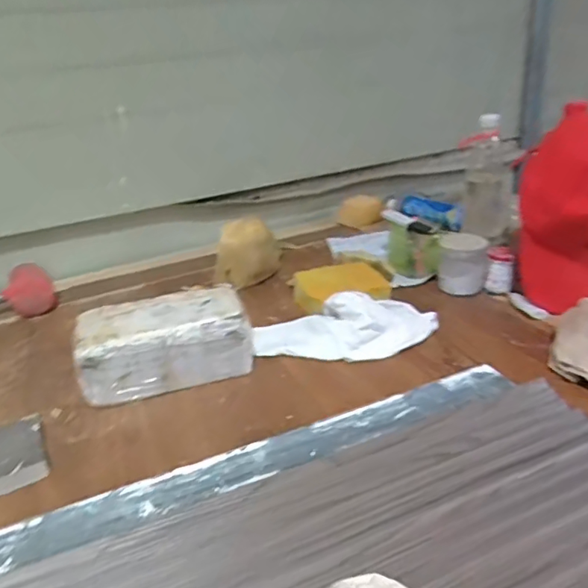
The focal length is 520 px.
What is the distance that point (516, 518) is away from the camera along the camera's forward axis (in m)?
0.462

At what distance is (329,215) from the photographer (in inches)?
55.65

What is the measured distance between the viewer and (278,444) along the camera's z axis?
57.0 cm

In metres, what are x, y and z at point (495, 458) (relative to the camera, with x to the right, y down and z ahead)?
(0.202, 0.166, 0.527)

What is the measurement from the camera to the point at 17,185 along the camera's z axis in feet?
4.052

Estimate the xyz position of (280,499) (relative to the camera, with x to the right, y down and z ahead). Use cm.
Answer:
(-1.2, 19.5, 49.7)

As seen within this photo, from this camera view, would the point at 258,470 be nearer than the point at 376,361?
Yes

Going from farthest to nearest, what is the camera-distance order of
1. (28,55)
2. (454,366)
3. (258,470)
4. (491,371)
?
(28,55) → (454,366) → (491,371) → (258,470)

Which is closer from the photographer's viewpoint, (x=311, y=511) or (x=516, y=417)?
(x=311, y=511)

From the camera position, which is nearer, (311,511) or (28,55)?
(311,511)

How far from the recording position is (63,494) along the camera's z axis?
0.588 metres

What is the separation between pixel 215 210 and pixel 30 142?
1.470 feet

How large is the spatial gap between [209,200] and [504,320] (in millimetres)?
753

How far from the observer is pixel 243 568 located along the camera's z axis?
1.417ft

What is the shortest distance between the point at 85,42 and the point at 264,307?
809mm

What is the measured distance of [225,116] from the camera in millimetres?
1323

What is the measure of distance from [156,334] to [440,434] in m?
0.378

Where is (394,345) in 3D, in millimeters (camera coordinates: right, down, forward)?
(150, 76, 783)

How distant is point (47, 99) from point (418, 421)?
1100mm

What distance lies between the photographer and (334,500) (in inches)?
19.36

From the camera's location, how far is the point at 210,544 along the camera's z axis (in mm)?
457

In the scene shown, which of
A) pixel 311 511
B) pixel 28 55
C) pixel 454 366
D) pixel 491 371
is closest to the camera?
pixel 311 511

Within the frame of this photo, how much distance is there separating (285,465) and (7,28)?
1.176 metres
